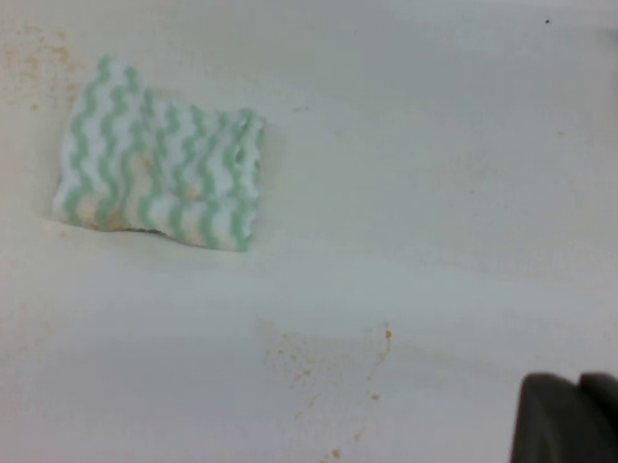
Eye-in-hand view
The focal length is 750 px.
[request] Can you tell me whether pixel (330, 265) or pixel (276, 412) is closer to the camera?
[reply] pixel (276, 412)
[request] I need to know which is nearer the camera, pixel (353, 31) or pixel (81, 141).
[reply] pixel (81, 141)
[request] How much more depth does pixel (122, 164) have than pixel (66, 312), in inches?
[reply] 2.9
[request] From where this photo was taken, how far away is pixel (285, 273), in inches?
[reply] 13.1
